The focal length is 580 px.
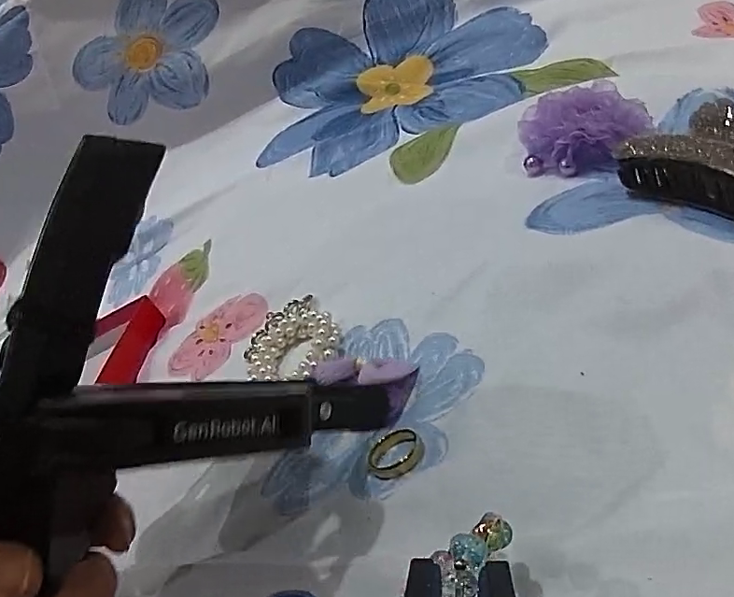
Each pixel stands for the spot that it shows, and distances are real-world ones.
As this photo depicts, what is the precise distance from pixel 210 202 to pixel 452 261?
0.33 meters

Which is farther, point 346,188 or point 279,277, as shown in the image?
point 346,188

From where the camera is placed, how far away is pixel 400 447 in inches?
8.65

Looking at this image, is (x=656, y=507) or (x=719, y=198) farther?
(x=719, y=198)

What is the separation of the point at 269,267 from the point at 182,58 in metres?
0.34

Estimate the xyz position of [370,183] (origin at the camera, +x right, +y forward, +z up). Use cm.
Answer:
(0.1, 41.1, 8.3)

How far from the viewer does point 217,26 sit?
1.867 feet

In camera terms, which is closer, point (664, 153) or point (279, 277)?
point (664, 153)

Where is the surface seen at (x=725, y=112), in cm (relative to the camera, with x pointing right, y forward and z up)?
(16.4, 22.8, 10.0)

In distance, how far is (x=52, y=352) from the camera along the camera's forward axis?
0.474 feet

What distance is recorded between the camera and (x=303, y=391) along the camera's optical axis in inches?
6.75

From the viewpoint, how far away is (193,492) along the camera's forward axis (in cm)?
26.9

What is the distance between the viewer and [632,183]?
0.876 ft

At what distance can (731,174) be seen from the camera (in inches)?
8.25

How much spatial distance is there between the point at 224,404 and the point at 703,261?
0.19m

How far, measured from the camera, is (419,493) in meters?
0.20

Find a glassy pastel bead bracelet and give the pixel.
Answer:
[464,582]

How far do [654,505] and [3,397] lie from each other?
0.19 metres
